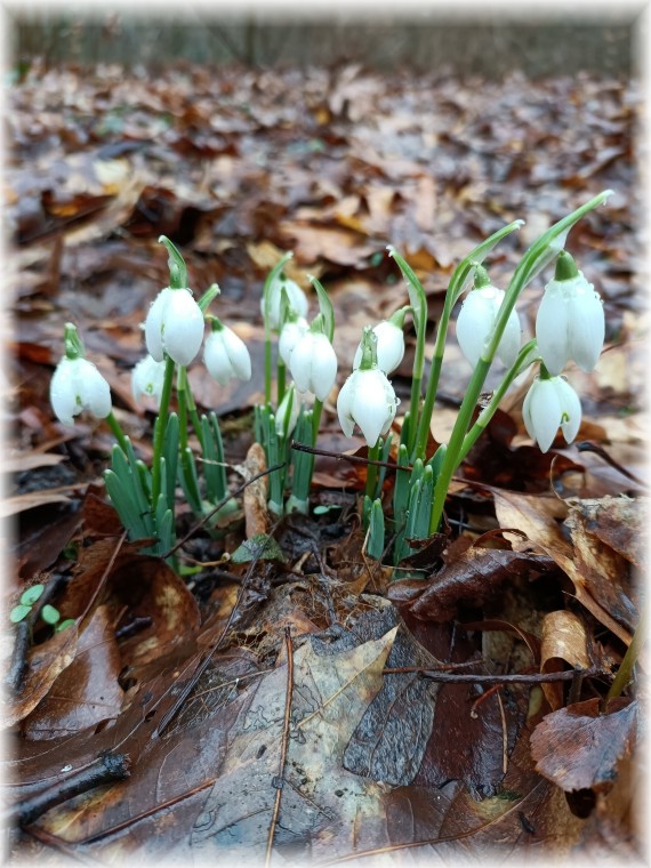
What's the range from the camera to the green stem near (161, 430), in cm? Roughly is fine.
approx. 32 cm
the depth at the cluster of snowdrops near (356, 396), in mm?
approx. 284 mm
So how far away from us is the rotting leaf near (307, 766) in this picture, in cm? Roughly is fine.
approx. 25 cm
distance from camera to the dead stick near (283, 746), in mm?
approx. 257 mm
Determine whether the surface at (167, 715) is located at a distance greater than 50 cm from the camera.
no
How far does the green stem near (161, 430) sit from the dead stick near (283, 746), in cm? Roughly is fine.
approx. 11 cm
